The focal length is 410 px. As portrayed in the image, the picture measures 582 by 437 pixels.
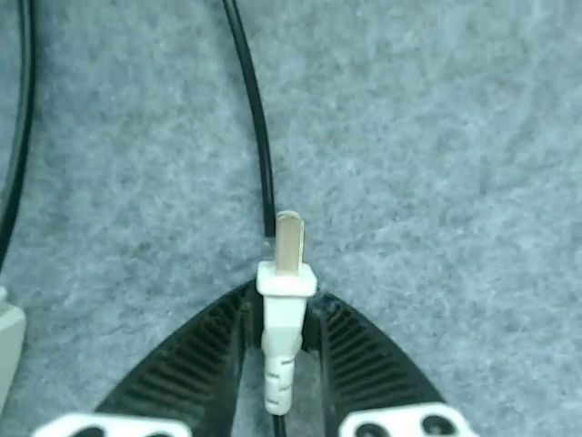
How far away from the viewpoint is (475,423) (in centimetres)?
15.2

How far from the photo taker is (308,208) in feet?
0.486

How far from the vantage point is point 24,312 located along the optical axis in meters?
0.153

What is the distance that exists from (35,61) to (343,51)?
4.25 inches

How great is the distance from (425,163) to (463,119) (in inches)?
0.79

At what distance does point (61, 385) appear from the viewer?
0.155 metres

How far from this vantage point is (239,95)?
0.146 meters

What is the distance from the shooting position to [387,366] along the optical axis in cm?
9.4

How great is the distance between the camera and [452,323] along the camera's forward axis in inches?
5.87

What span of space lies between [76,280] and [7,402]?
56 millimetres

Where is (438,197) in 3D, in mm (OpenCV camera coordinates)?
(49, -8, 146)

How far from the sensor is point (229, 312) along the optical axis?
0.114m

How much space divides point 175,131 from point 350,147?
0.063 m

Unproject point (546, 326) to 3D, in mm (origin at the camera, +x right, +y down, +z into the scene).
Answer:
(88, 39, 148)

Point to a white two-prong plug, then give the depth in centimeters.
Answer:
(285, 279), 11.8 centimeters
